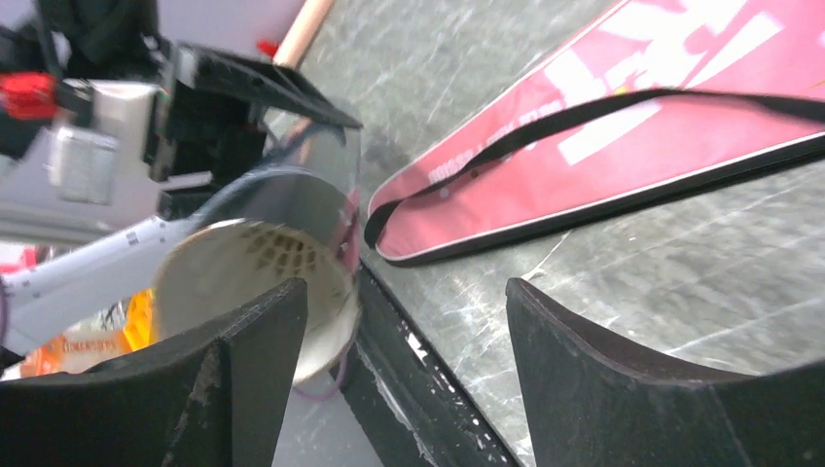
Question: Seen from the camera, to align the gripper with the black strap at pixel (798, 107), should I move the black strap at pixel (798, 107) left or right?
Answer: Left.

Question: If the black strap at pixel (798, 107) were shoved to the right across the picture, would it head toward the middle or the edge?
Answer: The edge.

